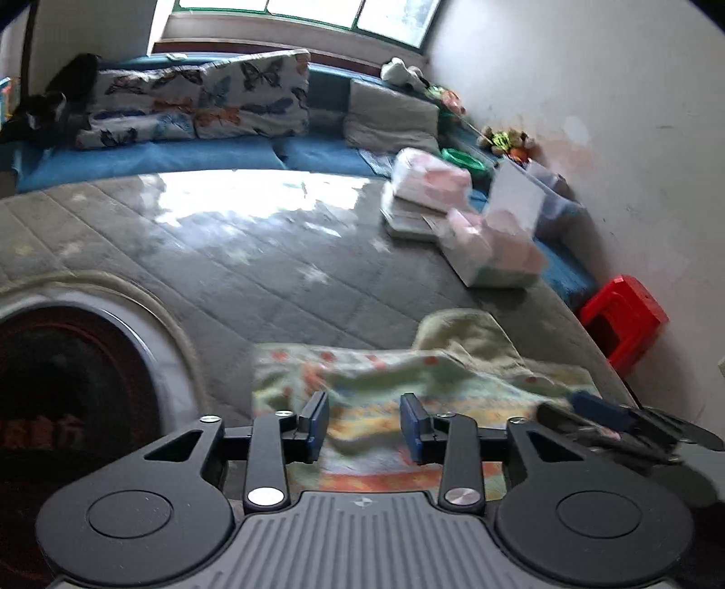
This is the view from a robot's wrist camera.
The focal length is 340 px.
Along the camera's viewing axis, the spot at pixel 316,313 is 274mm out.
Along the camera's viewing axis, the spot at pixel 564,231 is 1519mm out.
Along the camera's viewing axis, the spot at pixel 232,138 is 1300mm out.
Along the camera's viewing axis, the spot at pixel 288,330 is 253mm out.
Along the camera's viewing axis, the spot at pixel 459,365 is 241mm out.
